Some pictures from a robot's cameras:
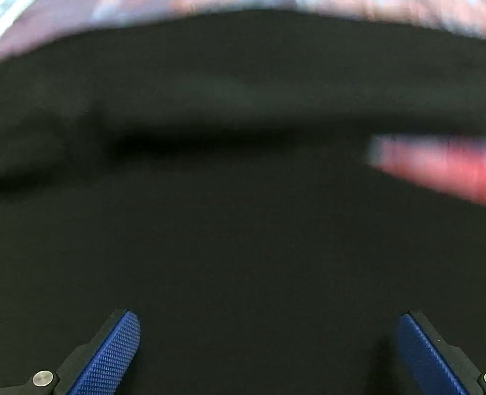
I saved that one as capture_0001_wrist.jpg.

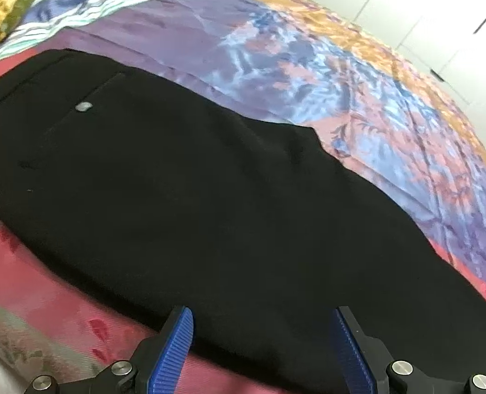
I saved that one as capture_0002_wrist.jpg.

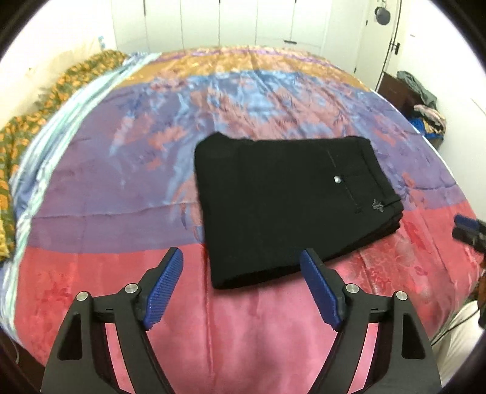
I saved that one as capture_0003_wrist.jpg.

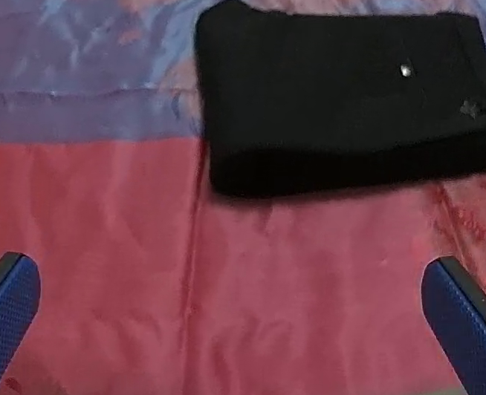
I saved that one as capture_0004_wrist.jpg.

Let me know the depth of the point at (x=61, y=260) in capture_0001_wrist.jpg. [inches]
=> 5.2
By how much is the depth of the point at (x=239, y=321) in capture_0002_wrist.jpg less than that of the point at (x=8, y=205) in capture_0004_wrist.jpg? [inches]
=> 7.8
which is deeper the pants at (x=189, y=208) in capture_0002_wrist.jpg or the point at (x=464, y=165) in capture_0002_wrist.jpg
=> point at (x=464, y=165) in capture_0002_wrist.jpg
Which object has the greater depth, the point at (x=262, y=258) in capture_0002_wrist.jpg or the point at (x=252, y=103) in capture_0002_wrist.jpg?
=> point at (x=252, y=103) in capture_0002_wrist.jpg
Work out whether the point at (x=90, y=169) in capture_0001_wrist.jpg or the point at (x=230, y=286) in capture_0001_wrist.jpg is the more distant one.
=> point at (x=90, y=169) in capture_0001_wrist.jpg
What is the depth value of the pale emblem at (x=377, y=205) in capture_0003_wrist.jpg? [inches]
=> 8.5
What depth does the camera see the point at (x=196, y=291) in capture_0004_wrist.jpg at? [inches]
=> 12.7
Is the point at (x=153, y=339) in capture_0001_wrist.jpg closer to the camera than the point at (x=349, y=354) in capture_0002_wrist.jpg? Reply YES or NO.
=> NO
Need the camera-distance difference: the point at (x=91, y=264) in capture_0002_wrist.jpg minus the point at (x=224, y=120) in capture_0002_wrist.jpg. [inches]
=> -5.0
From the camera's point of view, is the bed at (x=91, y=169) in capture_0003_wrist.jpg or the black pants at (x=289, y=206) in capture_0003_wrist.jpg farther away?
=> bed
